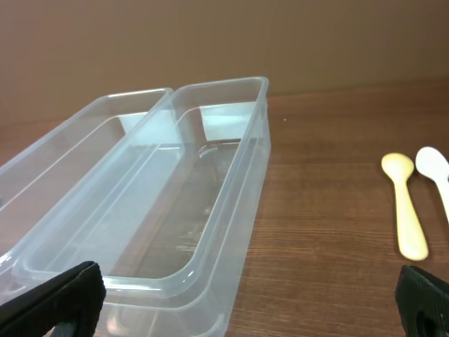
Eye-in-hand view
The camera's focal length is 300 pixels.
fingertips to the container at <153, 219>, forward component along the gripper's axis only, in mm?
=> approx. 228 mm
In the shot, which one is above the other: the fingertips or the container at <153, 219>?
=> the container at <153, 219>
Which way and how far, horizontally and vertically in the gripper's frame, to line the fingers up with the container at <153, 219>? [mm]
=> left: 115 mm, down: 134 mm
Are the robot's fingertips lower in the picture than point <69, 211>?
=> yes
